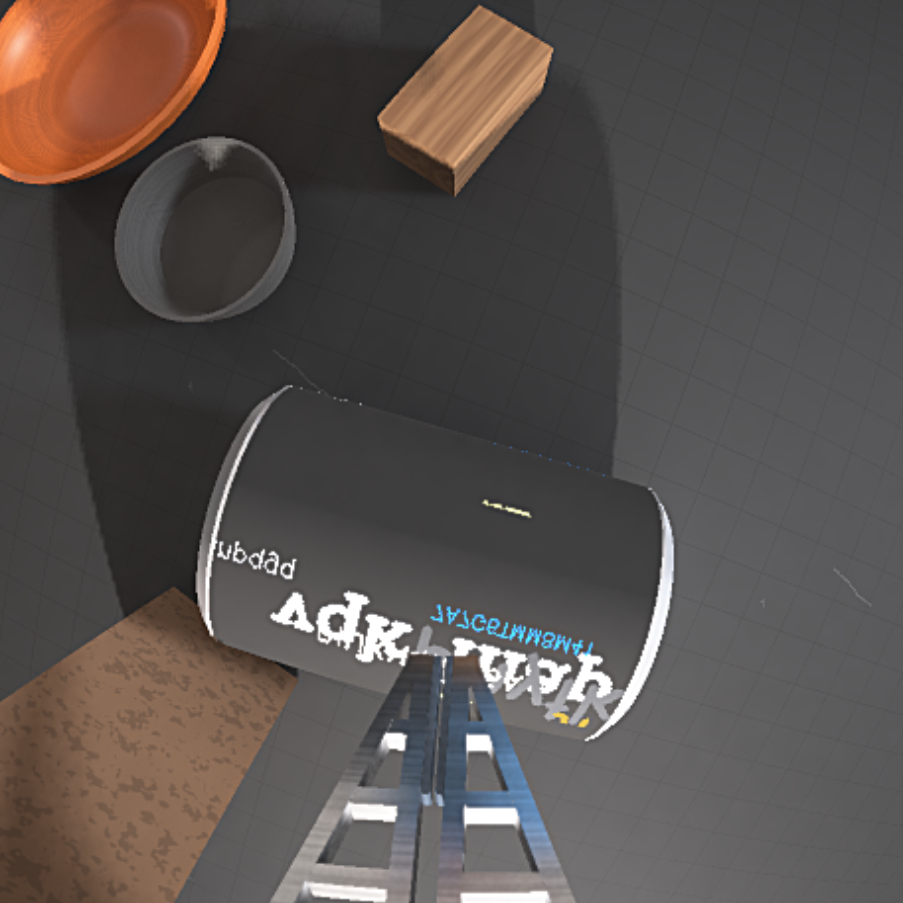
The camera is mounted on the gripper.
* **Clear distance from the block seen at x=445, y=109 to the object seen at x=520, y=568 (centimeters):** 7
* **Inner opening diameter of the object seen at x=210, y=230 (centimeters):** 6
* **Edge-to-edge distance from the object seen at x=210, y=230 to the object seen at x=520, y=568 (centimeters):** 3
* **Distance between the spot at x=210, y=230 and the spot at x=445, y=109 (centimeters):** 9
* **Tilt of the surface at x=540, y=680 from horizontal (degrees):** 17
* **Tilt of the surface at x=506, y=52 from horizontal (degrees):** 0
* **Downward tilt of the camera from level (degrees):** 86
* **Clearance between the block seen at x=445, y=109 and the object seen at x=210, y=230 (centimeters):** 3
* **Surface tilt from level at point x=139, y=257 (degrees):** 79
